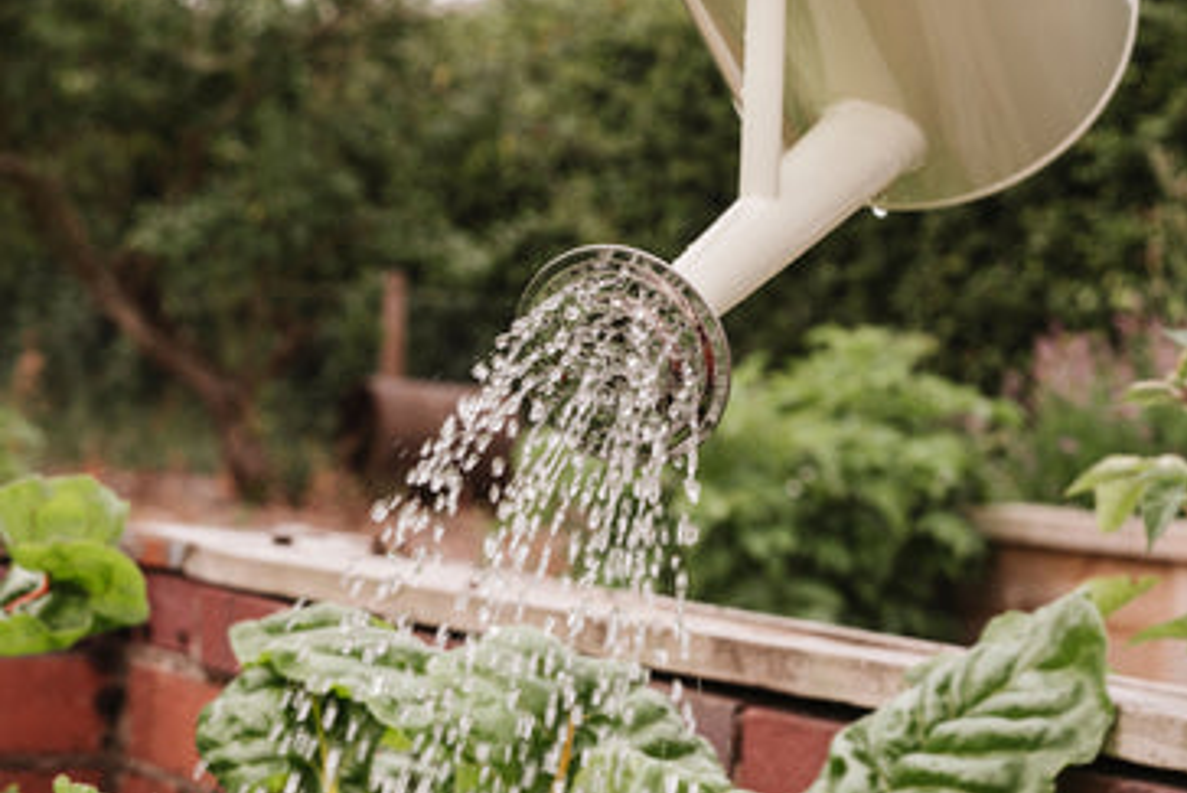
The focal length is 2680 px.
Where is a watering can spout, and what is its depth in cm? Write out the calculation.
Location: (728, 256)
Edges: (611, 337), (911, 122)
Size in pixels = √((911 - 611)² + (337 - 122)²) = 369 px
Real size ≈ 14.0 cm
Depth = focal length × real size / size in pixels = 2680 × 14.0 / 369 = 101.7 cm
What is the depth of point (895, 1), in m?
1.11
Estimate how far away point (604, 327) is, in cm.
99.7
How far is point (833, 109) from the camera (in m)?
1.13
